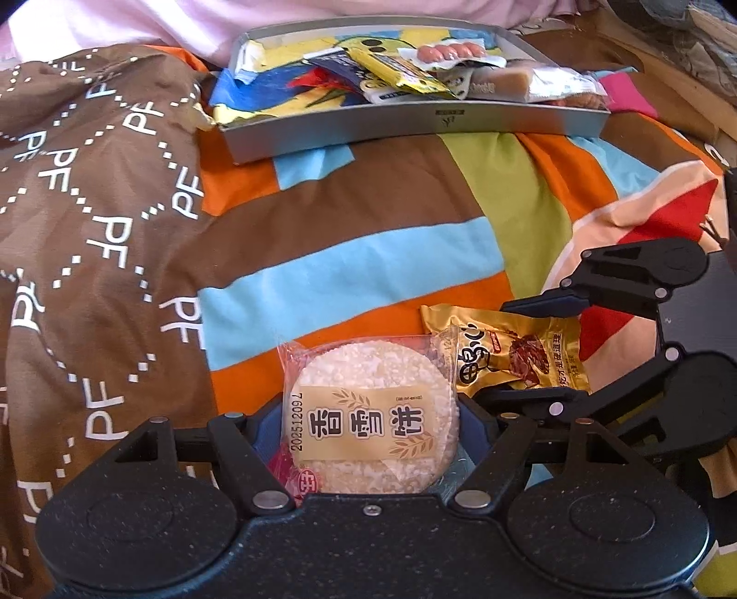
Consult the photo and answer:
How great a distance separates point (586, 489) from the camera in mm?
56

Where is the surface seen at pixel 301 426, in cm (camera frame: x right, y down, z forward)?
(-2.8, 4.2, 12.8)

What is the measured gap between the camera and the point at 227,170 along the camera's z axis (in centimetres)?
23.3

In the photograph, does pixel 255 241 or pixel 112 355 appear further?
pixel 255 241

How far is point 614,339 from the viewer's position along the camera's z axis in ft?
0.615

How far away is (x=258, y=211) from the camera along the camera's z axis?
0.221 m

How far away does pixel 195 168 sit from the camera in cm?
20.5

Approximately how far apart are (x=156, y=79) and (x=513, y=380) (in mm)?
324

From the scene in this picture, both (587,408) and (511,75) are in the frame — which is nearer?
(587,408)

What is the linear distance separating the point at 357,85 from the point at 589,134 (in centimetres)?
23.0

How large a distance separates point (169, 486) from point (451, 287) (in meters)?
0.188

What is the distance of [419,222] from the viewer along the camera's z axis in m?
0.213

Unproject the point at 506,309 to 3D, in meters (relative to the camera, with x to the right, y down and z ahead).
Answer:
(0.082, -0.006, 0.200)

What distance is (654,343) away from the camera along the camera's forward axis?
0.581 feet

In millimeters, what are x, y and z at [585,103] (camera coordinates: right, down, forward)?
(195, -196, 224)

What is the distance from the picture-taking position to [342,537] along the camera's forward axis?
48 mm

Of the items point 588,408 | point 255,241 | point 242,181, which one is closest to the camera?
point 588,408

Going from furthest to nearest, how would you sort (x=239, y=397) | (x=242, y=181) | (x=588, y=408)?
(x=242, y=181) > (x=239, y=397) > (x=588, y=408)

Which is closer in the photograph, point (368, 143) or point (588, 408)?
point (588, 408)

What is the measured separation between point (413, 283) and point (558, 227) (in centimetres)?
13.2

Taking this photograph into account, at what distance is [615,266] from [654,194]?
0.158 meters

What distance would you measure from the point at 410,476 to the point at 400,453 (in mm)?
10

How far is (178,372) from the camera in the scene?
157 millimetres
